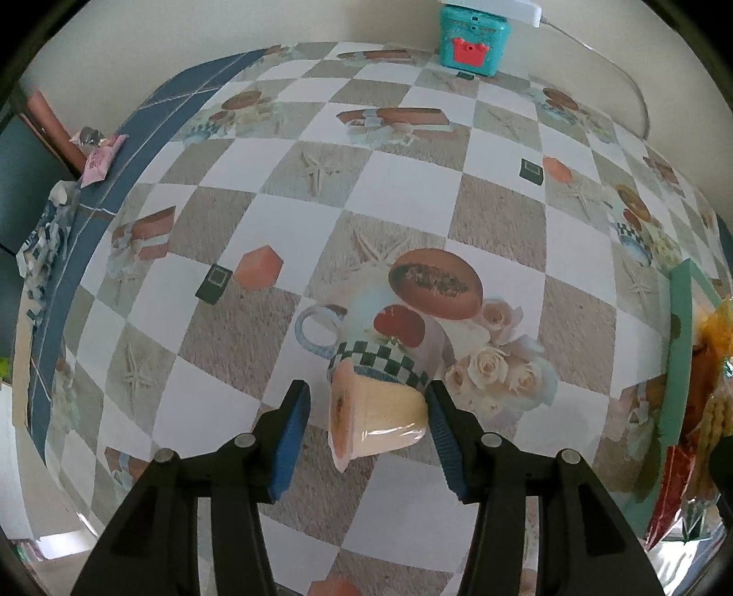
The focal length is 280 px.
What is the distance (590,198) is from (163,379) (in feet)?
1.137

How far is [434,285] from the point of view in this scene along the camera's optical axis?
150 mm

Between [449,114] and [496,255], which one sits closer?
[496,255]

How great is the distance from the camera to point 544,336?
0.449 feet

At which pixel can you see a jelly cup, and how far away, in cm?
(378, 420), 10.1 cm

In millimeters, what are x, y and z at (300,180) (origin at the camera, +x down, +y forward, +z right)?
(-95, 178, -46)

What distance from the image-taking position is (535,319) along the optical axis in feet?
0.460

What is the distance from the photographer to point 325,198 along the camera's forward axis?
0.562ft

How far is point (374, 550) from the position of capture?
109mm

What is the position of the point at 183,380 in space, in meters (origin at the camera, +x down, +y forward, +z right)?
(0.040, 0.141, -0.111)

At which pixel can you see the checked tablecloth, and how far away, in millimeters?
[412, 193], 169 millimeters

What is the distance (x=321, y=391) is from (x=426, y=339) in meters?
0.060

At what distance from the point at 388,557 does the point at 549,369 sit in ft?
0.445

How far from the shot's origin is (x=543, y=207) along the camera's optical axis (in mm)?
162

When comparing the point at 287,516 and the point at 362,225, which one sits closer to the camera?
the point at 287,516

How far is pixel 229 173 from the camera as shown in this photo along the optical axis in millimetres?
187

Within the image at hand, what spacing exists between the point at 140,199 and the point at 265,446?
27.3cm

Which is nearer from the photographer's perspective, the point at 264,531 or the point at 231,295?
the point at 264,531

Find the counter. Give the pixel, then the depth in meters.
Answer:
(220, 330), 0.149 meters

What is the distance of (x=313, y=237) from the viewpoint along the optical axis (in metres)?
0.163
